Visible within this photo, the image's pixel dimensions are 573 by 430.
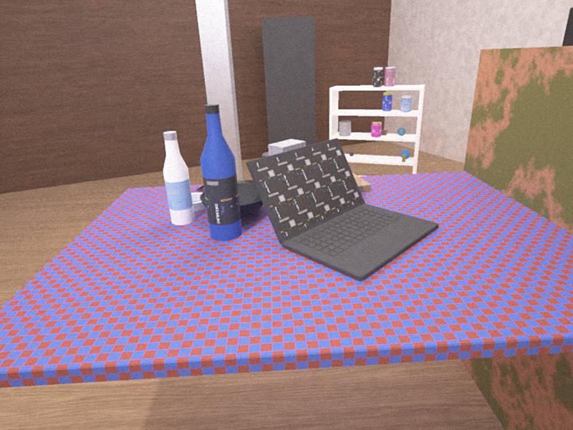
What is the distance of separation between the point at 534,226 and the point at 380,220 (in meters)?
0.353

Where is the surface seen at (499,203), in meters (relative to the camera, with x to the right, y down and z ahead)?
(0.573, -0.030, 1.021)

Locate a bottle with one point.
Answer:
(220, 181)

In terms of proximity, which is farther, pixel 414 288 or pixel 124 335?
pixel 414 288

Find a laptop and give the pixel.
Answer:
(331, 211)

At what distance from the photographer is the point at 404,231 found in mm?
859

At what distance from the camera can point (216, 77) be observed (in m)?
2.330

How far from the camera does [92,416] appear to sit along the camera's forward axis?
49.22 inches

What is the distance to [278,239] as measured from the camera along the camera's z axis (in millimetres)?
834

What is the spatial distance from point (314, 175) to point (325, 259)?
0.263 m

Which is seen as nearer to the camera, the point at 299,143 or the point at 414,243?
the point at 414,243

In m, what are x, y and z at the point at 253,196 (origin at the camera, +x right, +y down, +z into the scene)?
(-0.095, -0.052, 1.083)

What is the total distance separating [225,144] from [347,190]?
35.5 centimetres

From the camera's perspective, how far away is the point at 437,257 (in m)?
0.770

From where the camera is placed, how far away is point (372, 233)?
2.805 feet

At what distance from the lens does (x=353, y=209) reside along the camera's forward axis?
0.993 metres

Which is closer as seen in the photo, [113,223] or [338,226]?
[338,226]

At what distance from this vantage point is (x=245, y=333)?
22.86 inches

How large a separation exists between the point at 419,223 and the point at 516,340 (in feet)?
1.275
